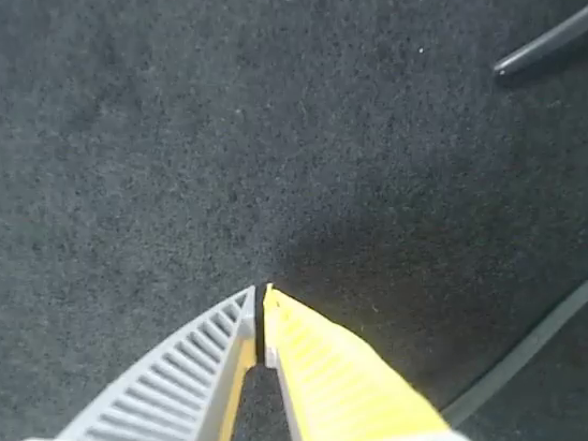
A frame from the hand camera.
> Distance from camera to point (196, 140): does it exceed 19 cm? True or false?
False.
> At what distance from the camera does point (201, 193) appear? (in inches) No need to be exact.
5
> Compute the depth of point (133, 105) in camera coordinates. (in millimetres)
127
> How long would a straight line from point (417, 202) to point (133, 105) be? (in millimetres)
78
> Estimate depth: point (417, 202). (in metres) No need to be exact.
0.13
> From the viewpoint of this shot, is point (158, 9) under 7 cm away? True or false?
False.
